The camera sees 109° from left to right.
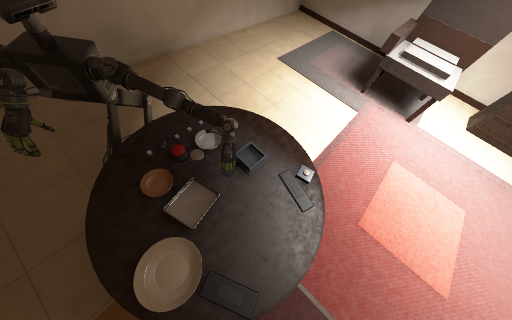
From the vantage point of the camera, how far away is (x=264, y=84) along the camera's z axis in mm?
2747

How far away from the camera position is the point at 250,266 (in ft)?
2.759

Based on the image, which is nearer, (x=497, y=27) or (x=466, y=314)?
(x=466, y=314)

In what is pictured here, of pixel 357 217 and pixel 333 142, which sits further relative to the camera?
pixel 333 142

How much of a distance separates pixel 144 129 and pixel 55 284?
50.32 inches

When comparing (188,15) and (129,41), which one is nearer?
(129,41)

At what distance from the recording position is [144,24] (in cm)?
231.6

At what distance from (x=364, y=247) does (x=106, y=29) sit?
3592 millimetres

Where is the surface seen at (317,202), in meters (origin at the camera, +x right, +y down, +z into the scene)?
(0.357, 0.247, 1.057)

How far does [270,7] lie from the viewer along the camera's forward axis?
3694 mm

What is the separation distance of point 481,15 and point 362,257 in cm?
328.3

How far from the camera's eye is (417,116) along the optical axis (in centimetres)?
289.7

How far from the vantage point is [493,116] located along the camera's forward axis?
8.714 feet

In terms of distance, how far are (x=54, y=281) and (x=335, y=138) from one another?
9.536 feet

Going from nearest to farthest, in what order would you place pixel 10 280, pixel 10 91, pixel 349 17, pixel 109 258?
pixel 10 91 → pixel 109 258 → pixel 10 280 → pixel 349 17

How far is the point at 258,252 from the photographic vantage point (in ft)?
2.873

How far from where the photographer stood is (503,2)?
210.3 cm

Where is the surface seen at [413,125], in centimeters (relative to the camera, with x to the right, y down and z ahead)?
(238.6, -52.3, 276.1)

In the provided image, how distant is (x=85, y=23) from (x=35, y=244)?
2.157 meters

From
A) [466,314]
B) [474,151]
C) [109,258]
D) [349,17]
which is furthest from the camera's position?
[349,17]

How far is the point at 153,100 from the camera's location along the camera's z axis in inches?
88.68

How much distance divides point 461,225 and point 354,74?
2.607 metres

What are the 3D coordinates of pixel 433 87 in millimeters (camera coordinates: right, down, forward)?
(2258, -922, 2319)
